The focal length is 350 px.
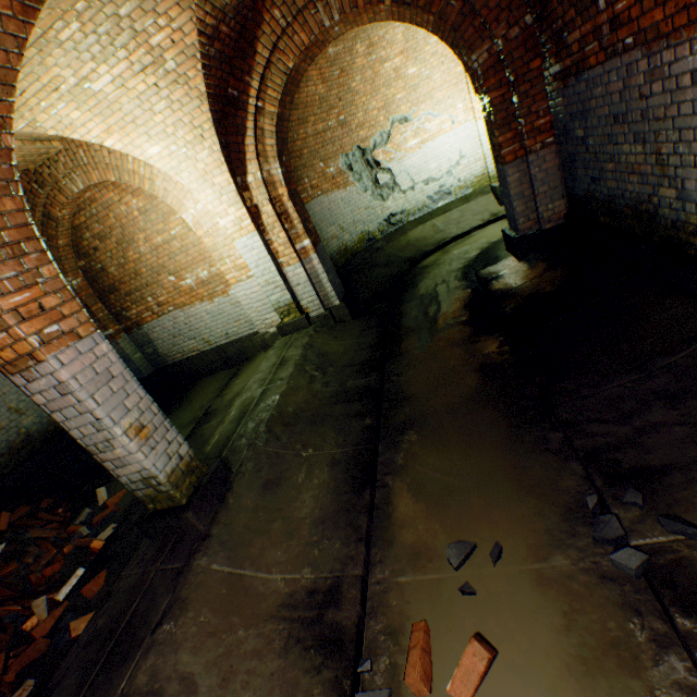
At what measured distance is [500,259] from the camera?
243 inches

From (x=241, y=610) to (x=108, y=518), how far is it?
3291 millimetres

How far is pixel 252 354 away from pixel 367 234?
457 centimetres

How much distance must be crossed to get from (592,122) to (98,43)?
210 inches

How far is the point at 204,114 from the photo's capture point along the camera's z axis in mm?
4672

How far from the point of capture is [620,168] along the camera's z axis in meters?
3.58

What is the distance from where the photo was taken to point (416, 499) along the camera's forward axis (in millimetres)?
2941

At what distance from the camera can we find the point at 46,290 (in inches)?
97.3

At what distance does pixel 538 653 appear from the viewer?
183cm

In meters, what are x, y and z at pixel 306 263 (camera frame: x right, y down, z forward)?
(-0.75, -1.53, 6.24)

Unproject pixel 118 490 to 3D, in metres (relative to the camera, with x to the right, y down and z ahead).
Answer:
(-3.49, 2.15, 5.28)

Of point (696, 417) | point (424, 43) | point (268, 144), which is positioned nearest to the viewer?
point (696, 417)

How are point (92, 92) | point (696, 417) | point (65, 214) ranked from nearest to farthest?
point (696, 417), point (92, 92), point (65, 214)

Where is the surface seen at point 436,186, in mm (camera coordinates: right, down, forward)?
(2459, -4535, 9773)

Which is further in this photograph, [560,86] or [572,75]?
[560,86]

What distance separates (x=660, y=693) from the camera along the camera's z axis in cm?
156

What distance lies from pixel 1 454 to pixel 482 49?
955 centimetres

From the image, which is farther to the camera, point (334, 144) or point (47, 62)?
point (334, 144)

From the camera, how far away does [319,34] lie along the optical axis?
15.4ft

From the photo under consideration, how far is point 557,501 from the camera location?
8.02 ft

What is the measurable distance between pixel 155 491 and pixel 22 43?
337 centimetres

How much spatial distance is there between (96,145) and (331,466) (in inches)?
245

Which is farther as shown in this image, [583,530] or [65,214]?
[65,214]
